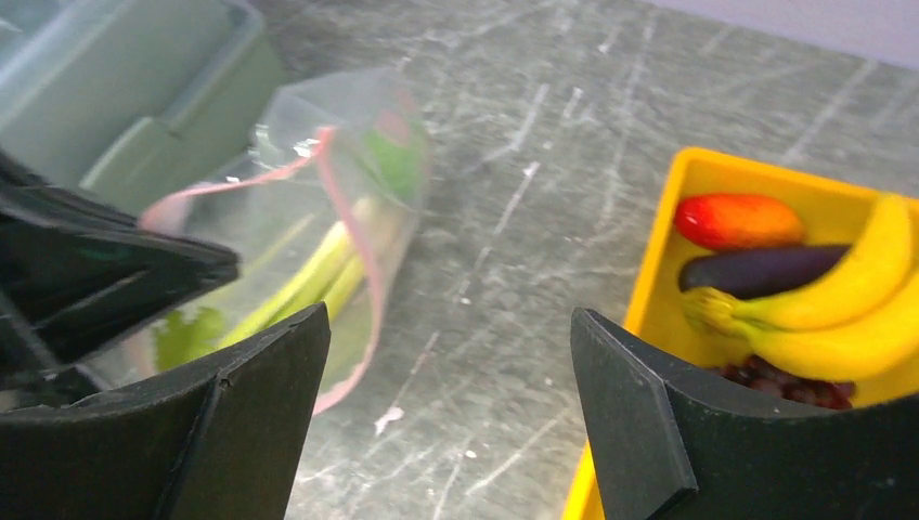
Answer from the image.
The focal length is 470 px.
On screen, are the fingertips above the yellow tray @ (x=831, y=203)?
Nope

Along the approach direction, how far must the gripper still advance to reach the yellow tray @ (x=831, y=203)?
22.7 cm

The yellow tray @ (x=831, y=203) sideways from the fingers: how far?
Right by 33.2 cm

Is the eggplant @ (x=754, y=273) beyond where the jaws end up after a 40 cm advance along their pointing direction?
Nope

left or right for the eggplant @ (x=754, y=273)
Right

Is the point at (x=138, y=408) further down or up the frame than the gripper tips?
Down

